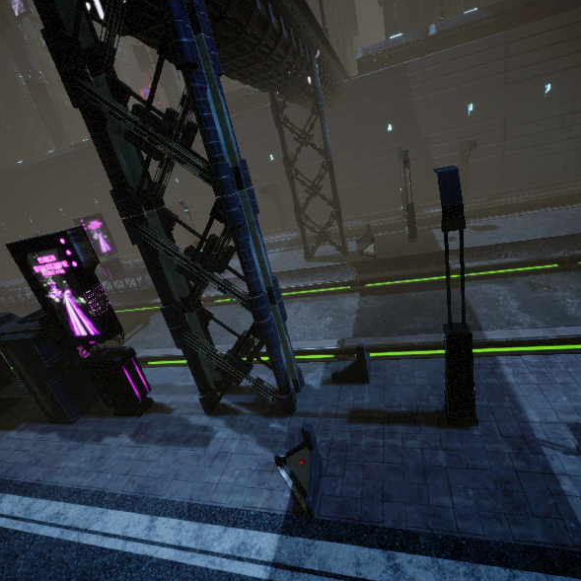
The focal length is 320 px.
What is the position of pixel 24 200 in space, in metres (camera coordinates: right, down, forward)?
(-35.58, -12.02, 43.33)

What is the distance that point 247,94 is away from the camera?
30929mm

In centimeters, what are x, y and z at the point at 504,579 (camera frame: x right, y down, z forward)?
(324, 436, 467)

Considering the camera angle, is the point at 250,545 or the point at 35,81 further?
the point at 35,81

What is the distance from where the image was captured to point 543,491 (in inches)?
220

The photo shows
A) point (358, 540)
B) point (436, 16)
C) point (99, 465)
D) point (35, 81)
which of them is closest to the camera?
point (358, 540)

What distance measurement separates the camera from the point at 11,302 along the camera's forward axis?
30.1 m

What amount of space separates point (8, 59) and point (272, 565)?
232 ft

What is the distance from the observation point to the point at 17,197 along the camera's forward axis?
43580mm

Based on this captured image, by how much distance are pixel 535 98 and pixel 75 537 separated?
36.9 metres

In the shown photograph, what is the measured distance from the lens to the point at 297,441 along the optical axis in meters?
7.96

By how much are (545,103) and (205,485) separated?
114 feet

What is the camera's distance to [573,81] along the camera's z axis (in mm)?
23928

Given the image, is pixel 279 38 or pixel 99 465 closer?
pixel 99 465

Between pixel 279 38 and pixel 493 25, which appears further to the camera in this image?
pixel 493 25

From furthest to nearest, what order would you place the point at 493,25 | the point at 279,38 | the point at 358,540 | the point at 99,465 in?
1. the point at 493,25
2. the point at 279,38
3. the point at 99,465
4. the point at 358,540

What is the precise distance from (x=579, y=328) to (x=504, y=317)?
278 cm

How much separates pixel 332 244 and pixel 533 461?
52.9 feet

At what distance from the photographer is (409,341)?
36.9ft

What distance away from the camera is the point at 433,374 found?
29.4ft

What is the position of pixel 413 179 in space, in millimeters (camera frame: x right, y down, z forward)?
(11714, -10540, 29557)

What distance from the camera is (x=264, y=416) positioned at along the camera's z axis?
29.6 feet

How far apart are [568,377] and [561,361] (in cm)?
64
